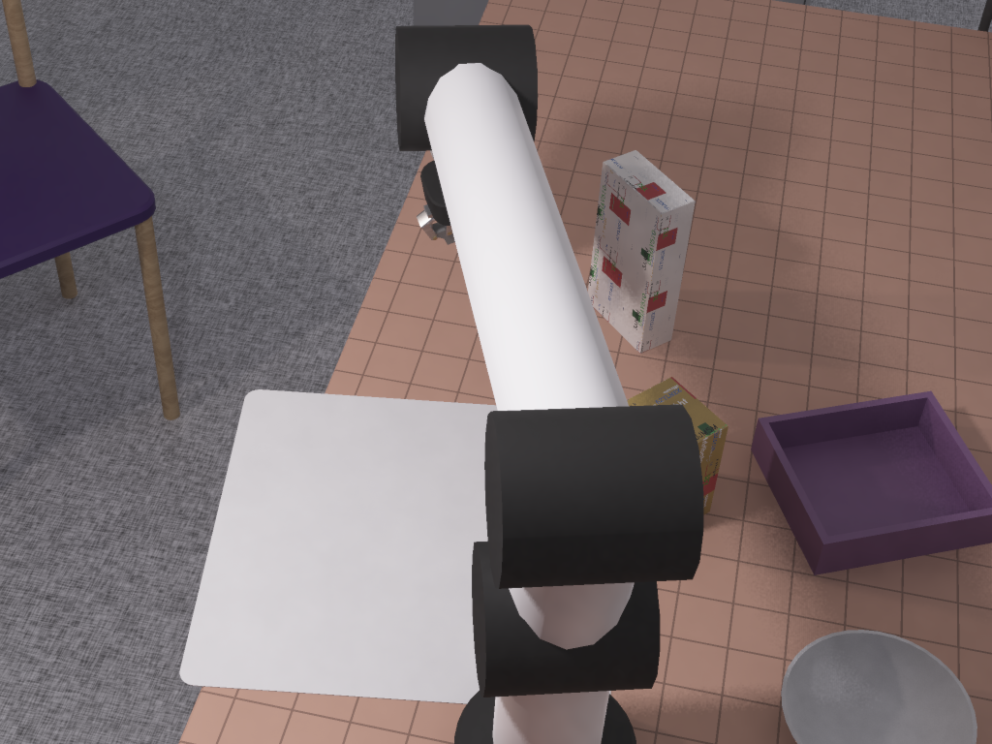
1. Taking depth into account, what's the distance between the box at x=639, y=250 and the spot at x=991, y=172?
0.6 metres
2. Identify the one closer to the camera: the spot at x=163, y=197 or the box at x=639, y=250.
the box at x=639, y=250
3. Which is farther out, the tray at x=874, y=481 or the spot at x=991, y=172?
the spot at x=991, y=172
4. Compute the depth of the spot at x=708, y=506 in camera coordinates.
1.4 metres
5. Can you measure the spot at x=708, y=506 to the spot at x=286, y=7?
2.5 metres
6. Which of the spot at x=483, y=719 and the spot at x=286, y=7 is at the greater distance from the camera?
the spot at x=286, y=7
7. What is the true 3D distance from the spot at x=573, y=413 to the tray at x=874, y=481?
0.6 metres
